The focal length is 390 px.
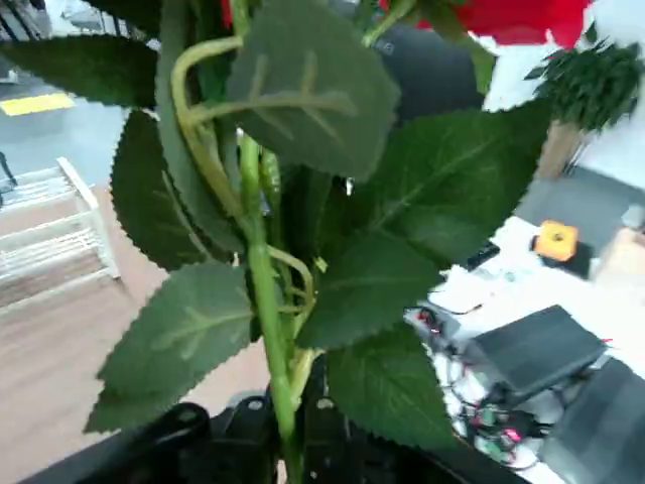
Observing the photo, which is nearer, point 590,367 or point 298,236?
point 298,236

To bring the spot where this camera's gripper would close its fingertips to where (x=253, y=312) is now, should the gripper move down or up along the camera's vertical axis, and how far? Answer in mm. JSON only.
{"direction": "up", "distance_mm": 37}

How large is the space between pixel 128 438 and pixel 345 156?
85mm

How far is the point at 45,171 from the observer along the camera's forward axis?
72.6cm

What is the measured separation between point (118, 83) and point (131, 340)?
5.6cm

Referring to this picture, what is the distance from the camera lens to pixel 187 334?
2.90 inches

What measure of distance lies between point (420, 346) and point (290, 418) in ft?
0.14

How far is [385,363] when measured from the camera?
8.5cm

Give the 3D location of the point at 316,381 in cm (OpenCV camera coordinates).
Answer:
(-0.2, 4.3, 12.6)

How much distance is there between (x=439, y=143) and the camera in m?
0.08

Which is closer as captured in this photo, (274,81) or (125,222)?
(274,81)

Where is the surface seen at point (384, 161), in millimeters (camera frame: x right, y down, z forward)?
(13, -18, 84)

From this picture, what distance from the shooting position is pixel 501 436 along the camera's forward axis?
1.939ft

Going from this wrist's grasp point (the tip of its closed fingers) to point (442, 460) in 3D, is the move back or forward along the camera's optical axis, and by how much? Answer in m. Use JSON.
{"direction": "back", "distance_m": 0.070}

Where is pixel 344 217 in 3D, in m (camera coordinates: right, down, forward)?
(0.005, -0.007, 0.091)

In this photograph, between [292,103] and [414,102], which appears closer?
[292,103]

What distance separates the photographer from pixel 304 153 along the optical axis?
69mm

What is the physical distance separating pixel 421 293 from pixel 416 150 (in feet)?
0.10

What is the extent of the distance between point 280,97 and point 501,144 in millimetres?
42

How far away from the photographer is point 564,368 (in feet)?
2.16

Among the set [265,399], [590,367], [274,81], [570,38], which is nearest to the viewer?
[274,81]

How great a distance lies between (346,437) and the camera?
9.1cm

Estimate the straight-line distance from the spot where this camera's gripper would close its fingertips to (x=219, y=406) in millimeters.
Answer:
494

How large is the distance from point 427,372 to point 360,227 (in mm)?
34

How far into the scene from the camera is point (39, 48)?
0.08 meters

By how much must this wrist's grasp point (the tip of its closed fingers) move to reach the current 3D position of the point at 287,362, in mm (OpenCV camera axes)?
(-1, -21, -57)

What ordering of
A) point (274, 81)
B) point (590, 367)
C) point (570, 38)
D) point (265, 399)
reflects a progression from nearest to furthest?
point (274, 81)
point (570, 38)
point (265, 399)
point (590, 367)
